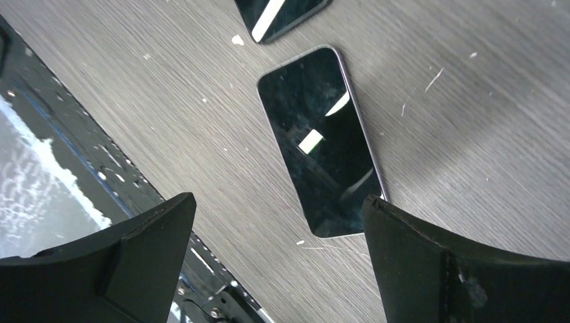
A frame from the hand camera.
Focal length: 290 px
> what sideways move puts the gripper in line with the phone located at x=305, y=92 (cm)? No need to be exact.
Right by 2 centimeters
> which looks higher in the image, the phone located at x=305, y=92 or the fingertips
The phone located at x=305, y=92
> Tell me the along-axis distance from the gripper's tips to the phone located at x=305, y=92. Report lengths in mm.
102 millimeters
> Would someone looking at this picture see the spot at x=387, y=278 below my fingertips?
Yes
